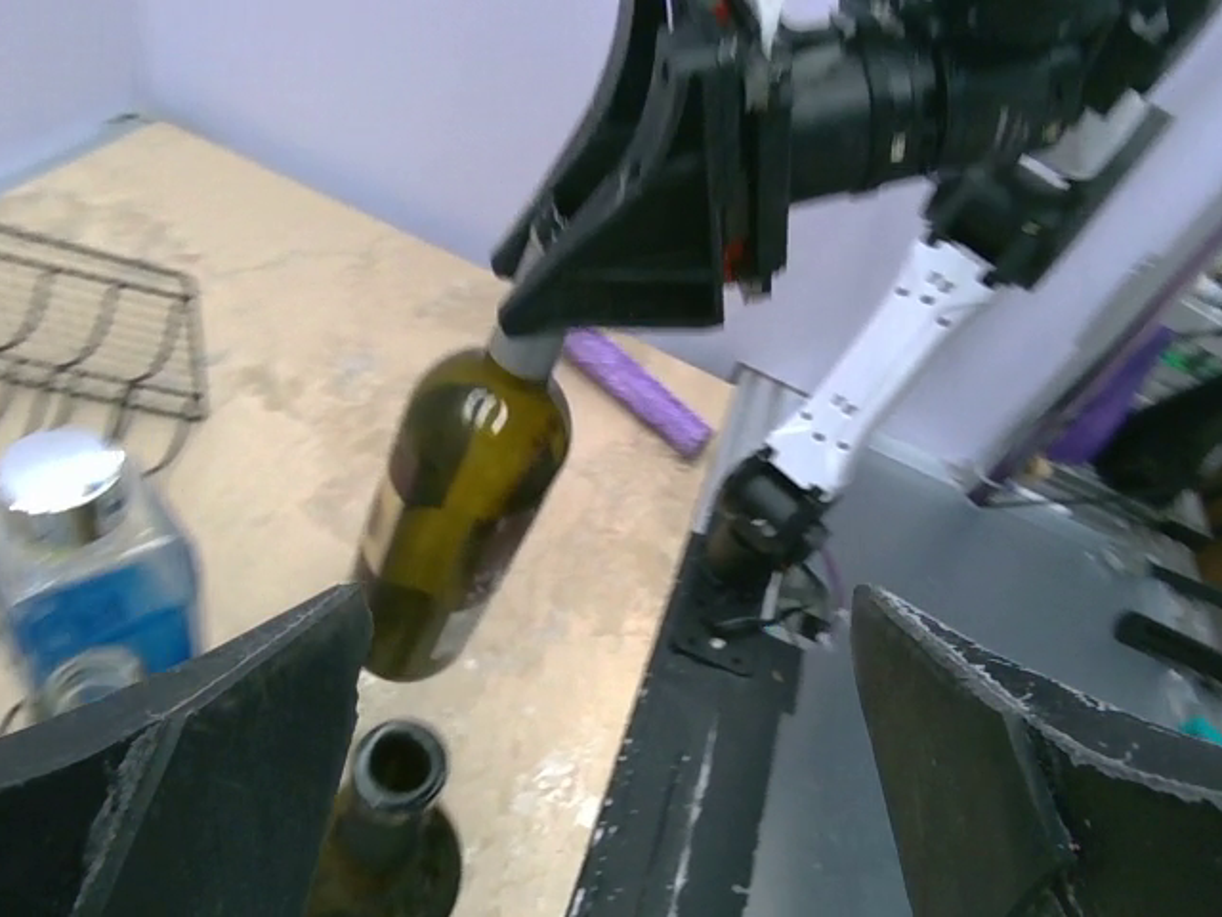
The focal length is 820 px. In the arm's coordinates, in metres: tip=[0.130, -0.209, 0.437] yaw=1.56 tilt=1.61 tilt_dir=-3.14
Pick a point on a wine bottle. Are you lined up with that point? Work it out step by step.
Wine bottle: pixel (388, 858)
Spot straight below the gripper: below the picture
Error right in the picture ≈ -0.023 m
Error up in the picture ≈ 0.014 m
Picture right, in the arm's axes = (cos(yaw), sin(yaw)) = (cos(1.56), sin(1.56)) = (0.011, 1.000)
Picture up, in the arm's axes = (-sin(yaw), cos(yaw)) = (-1.000, 0.011)
Move = error right × picture right + error up × picture up = -0.023 × (0.011, 1.000) + 0.014 × (-1.000, 0.011) = (-0.014, -0.023) m
Goal = tip + move = (0.130, -0.209) + (-0.014, -0.023) = (0.116, -0.232) m
Distance to move = √((-0.014)² + (-0.023)²) = 0.027 m
Lined up (within 0.02 m)? 0.027 ≥ 0.02, so no
